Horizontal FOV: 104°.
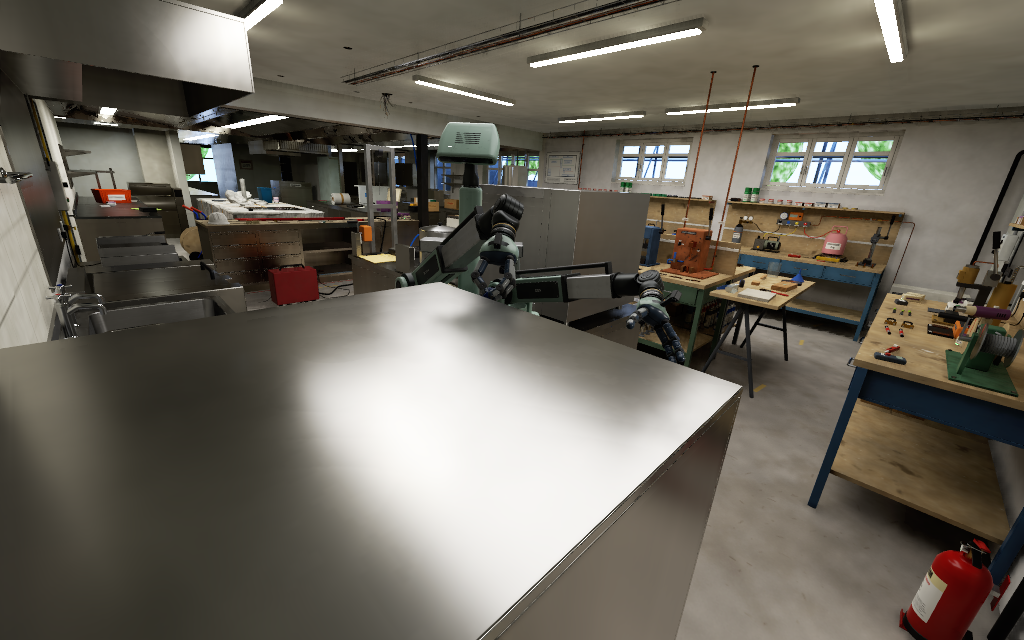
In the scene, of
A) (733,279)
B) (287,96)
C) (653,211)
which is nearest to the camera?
(733,279)

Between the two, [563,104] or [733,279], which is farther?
[563,104]

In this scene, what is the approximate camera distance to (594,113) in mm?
5896

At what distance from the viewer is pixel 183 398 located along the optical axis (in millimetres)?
401

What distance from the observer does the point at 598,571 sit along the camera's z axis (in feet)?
0.990

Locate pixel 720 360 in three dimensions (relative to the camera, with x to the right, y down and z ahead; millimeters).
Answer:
(2129, 413, 4100)

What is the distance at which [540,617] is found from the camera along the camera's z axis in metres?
0.249

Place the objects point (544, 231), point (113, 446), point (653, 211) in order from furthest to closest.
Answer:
point (653, 211) > point (544, 231) > point (113, 446)

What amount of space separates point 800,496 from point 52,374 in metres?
2.978

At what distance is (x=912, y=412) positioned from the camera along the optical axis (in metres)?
1.870

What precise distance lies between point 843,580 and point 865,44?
3347 mm

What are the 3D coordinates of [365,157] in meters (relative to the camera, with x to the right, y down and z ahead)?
(-1.316, -1.460, 3.607)

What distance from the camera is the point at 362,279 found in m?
3.579

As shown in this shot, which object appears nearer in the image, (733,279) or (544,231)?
(544,231)

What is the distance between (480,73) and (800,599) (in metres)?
4.643

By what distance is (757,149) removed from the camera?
5814 millimetres

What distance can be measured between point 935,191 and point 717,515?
5.254 m

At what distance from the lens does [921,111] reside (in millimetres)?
4605

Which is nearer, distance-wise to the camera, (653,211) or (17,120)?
(17,120)

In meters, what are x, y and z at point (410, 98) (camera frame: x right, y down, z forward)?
(-1.408, -3.073, 5.571)

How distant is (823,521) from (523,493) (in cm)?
260.8

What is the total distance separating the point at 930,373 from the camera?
1827 mm

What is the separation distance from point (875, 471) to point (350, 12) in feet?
13.902
